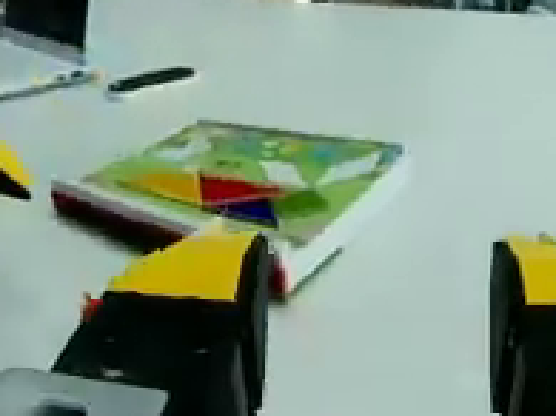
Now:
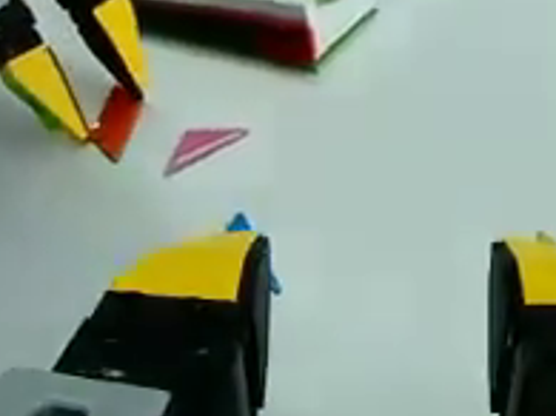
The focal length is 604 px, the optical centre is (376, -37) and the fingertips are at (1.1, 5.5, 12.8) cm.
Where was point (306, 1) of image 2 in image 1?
[279, 243]
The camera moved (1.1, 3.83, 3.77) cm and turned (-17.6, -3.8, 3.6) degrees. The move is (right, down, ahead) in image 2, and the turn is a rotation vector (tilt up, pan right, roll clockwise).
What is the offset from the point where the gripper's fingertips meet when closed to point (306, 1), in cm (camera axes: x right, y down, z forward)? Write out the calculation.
Same point in image 1: (279, 243)
Lens distortion: too large to triangulate
Depth: about 29.2 cm
Right of the camera = (x - centre x) * depth / focal length = (306 - 376) * 29.2 / 604 = -3.4 cm
Down from the camera = (y - centre y) * depth / focal length = (1 - (-37)) * 29.2 / 604 = 1.8 cm
From the fingertips = (right, down, depth) - fingertips = (-3.4, 1.8, 29.2) - (1.1, 5.5, 12.8) = (-4.5, -3.7, 16.4) cm
Is that point where the fingertips would close? no
